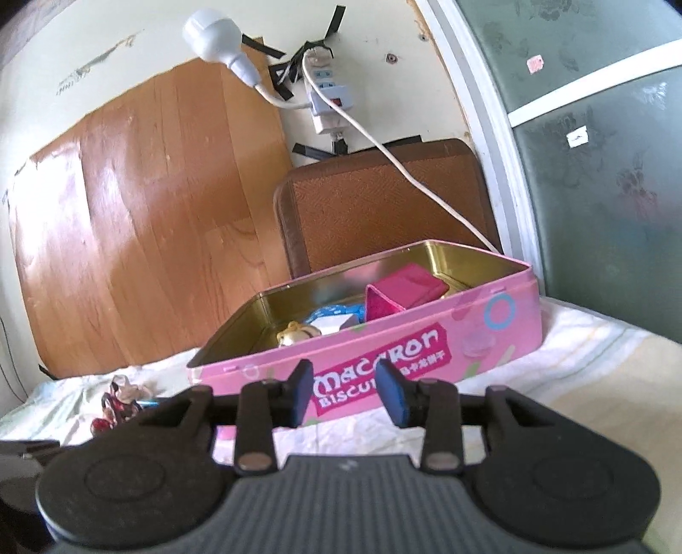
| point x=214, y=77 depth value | 434mm |
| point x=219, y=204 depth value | 480mm |
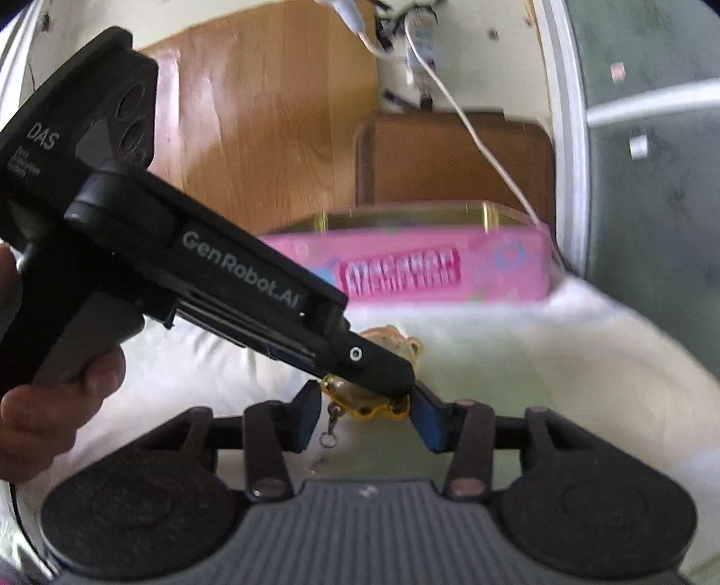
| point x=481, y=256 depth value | 285mm |
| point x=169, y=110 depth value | 524mm |
